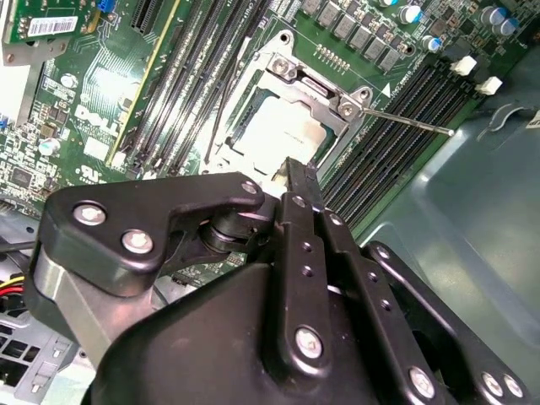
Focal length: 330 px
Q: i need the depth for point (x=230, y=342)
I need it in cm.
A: 6.3 cm or so.
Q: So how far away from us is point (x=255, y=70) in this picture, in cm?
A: Roughly 18.6 cm.
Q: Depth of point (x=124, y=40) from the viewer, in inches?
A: Depth: 7.0 in.
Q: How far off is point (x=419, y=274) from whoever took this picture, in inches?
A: Around 7.2 in.
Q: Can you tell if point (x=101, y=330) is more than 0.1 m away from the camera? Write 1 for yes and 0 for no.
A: 0
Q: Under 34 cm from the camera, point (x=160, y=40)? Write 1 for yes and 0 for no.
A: 1
